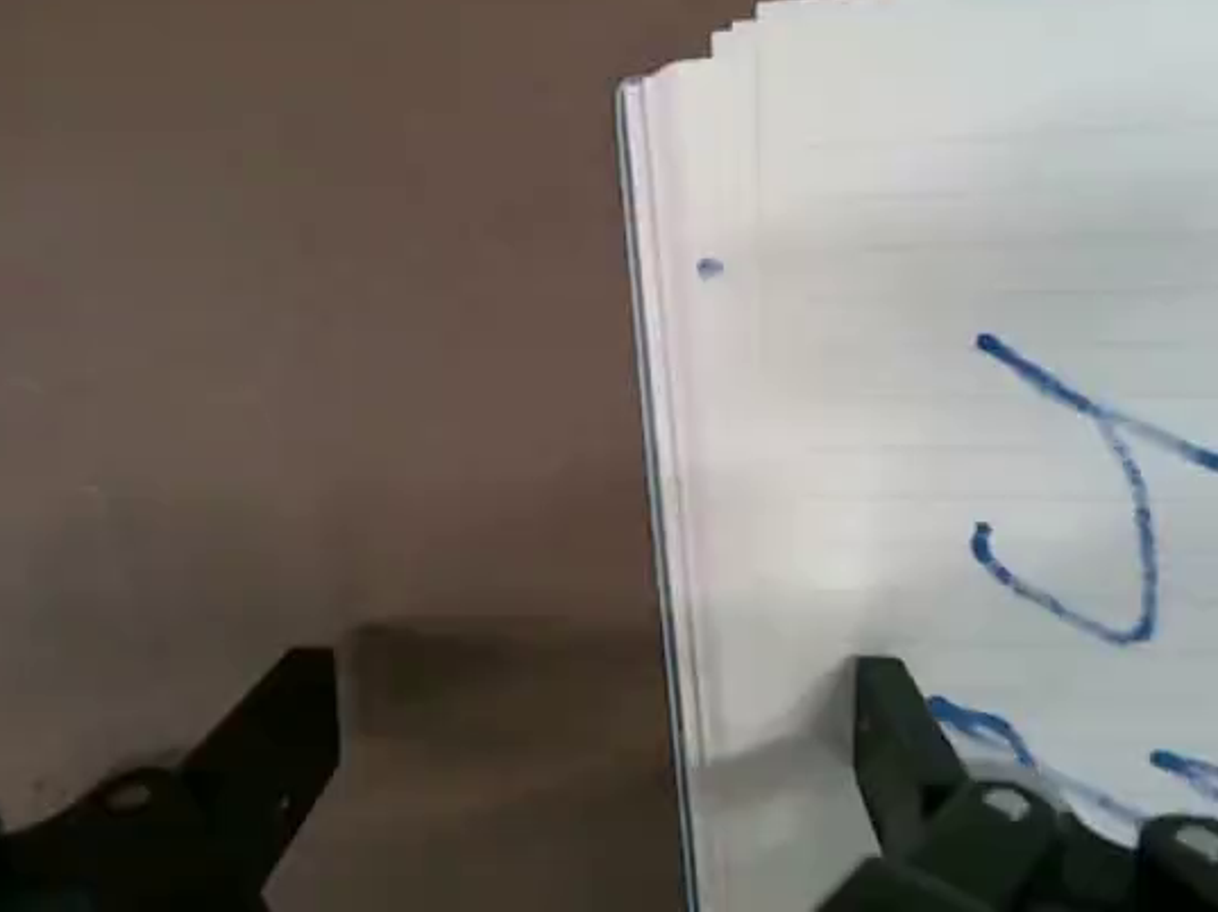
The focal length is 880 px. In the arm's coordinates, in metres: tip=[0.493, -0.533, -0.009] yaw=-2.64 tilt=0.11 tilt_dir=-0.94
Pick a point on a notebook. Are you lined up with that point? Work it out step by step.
Notebook: pixel (1001, 252)
Where the gripper would land: (599, 665)
Offset right in the picture ≈ 0.065 m
Offset up in the picture ≈ 0.070 m
Picture right, in the arm's axes = (cos(yaw), sin(yaw)) = (cos(-2.64), sin(-2.64)) = (-0.877, -0.481)
Picture up, in the arm's axes = (-sin(yaw), cos(yaw)) = (0.481, -0.877)
Move = offset right × picture right + offset up × picture up = 0.065 × (-0.877, -0.481) + 0.070 × (0.481, -0.877) = (-0.023, -0.093) m
Target = tip + move = (0.493, -0.533) + (-0.023, -0.093) = (0.470, -0.626) m
Length of the move = √((-0.023)² + (-0.093)²) = 0.096 m
Lined up (within 0.02 m)? 0.096 ≥ 0.02, so no
